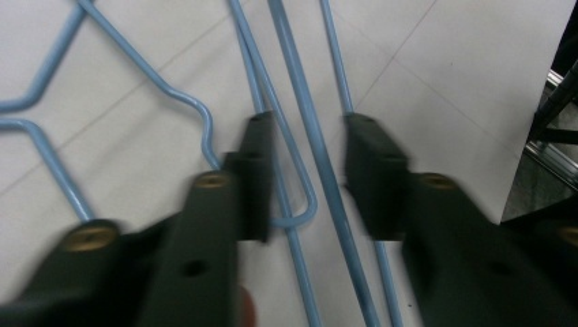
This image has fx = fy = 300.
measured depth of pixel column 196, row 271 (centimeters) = 5.1
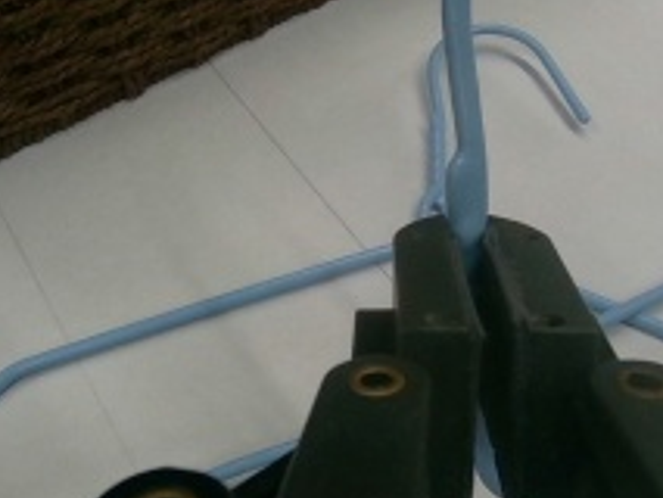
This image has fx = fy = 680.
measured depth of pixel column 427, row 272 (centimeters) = 8.9
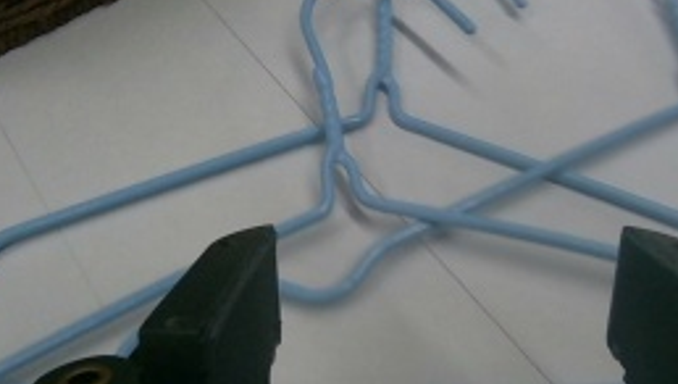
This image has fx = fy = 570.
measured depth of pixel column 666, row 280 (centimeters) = 8.1
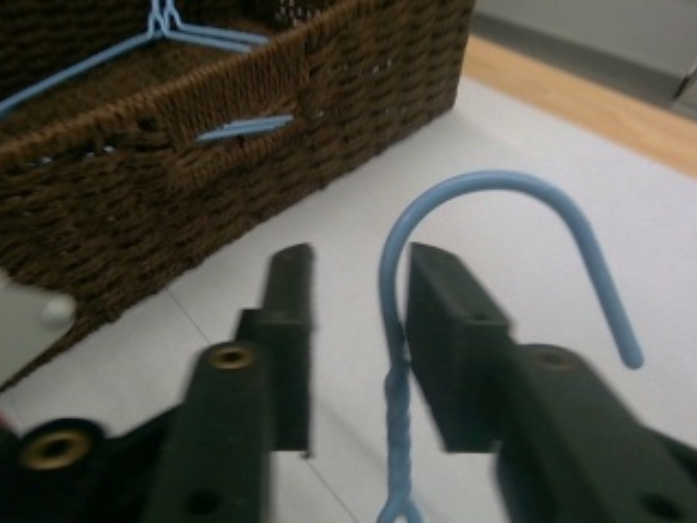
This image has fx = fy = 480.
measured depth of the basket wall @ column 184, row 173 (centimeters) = 22.5
